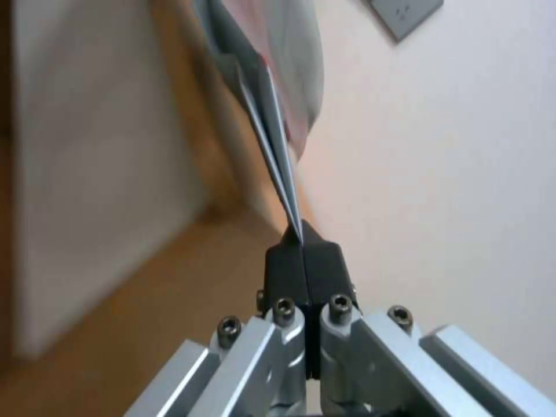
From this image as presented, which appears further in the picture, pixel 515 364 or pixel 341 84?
pixel 341 84

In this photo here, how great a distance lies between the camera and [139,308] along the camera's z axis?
7.17 inches

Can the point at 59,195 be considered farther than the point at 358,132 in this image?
No

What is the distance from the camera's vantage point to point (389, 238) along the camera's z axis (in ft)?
1.384

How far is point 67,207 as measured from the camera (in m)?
0.205

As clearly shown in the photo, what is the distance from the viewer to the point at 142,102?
19.1 cm

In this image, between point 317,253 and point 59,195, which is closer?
point 317,253

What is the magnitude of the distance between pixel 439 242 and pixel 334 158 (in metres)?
0.188

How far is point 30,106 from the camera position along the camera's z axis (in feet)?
0.828

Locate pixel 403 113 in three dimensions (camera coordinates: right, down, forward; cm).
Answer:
(20.1, -11.6, 45.0)

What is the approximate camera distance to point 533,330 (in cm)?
33.7

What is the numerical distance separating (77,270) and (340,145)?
39.6 centimetres

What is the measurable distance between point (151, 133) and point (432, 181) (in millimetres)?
388

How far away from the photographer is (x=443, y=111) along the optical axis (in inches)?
16.82

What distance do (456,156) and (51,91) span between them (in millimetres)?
489

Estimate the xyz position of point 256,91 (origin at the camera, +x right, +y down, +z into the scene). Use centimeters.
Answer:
(-1.0, -4.0, 12.8)

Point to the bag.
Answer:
(284, 69)

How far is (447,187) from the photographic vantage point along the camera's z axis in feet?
1.329
